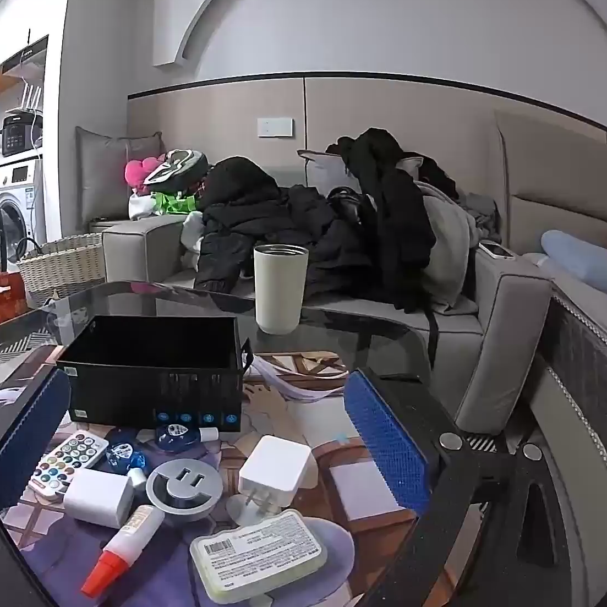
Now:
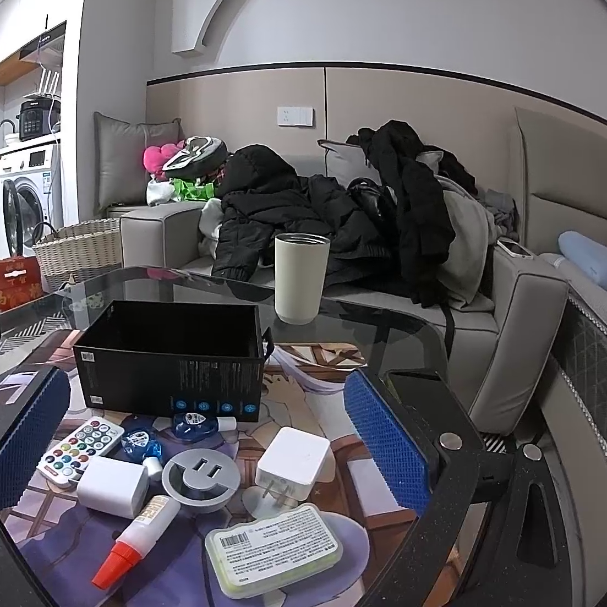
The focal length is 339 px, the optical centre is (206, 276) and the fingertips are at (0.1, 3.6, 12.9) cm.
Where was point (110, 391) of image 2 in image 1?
[94, 404]
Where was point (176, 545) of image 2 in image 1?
[161, 553]
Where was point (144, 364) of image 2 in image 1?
[126, 377]
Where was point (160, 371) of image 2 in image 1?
[142, 384]
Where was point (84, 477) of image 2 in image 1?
[70, 489]
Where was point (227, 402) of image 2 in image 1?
[208, 413]
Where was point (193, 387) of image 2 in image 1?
[174, 399]
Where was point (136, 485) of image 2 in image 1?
[120, 496]
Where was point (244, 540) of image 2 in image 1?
[228, 547]
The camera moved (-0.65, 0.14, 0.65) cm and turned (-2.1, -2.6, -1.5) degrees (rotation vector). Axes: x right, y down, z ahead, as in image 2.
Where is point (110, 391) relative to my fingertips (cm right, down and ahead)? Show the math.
Same point in image 1: (94, 404)
Lens distortion: too large to triangulate
Depth by eye ≈ 30.0 cm
Right of the camera ≈ -9.1 cm
Down from the camera ≈ 10.9 cm
From the fingertips = (right, down, depth) - fingertips = (-9.1, 10.9, 30.0) - (0.1, 3.6, 12.9) = (-9.2, 7.3, 17.1) cm
Between the fingers? no
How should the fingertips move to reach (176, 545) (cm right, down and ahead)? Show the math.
Same point in image 1: (161, 553)
Lens distortion: too large to triangulate
Depth by eye ≈ 17.3 cm
Right of the camera ≈ -2.1 cm
Down from the camera ≈ 18.0 cm
From the fingertips = (right, down, depth) - fingertips = (-2.1, 18.0, 17.3) - (0.1, 3.6, 12.9) = (-2.2, 14.4, 4.4) cm
Between the fingers? no
